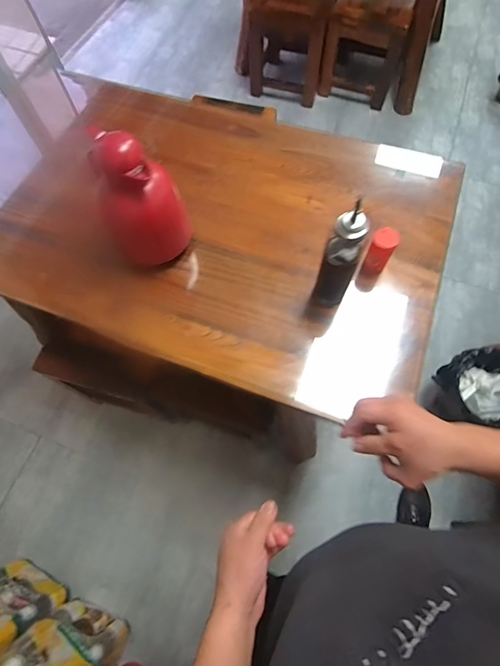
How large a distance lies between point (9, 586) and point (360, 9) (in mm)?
2775

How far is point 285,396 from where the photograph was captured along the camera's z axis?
0.685 metres

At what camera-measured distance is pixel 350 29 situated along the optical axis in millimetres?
1923

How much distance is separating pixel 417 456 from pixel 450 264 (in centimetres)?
158.6

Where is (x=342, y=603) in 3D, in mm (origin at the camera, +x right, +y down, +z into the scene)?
(102, 300, 414)

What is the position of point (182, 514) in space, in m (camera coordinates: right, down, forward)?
(-0.249, 0.671, 1.381)

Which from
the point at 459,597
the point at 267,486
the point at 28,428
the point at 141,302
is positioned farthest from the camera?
the point at 28,428

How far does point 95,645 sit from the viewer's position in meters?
1.039

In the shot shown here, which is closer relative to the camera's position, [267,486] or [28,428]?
[267,486]

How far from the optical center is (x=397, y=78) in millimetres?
2036

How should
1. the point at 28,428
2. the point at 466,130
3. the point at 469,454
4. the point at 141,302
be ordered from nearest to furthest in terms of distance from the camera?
1. the point at 469,454
2. the point at 141,302
3. the point at 28,428
4. the point at 466,130

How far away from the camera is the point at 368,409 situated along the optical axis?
0.404 meters

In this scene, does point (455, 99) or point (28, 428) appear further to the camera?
point (455, 99)

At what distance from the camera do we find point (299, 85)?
212.5 centimetres

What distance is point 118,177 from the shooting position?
2.084 feet

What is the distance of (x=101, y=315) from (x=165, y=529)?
0.964 m

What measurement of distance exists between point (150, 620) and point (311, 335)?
1181mm

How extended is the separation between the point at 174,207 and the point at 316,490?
106.1 centimetres

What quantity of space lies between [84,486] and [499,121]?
9.559 ft

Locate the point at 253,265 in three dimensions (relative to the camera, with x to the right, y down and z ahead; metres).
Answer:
(0.007, -0.147, 0.815)

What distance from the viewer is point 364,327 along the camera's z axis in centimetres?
92.3

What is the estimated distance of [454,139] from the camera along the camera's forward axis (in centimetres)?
207.8

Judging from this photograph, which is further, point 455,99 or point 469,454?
point 455,99
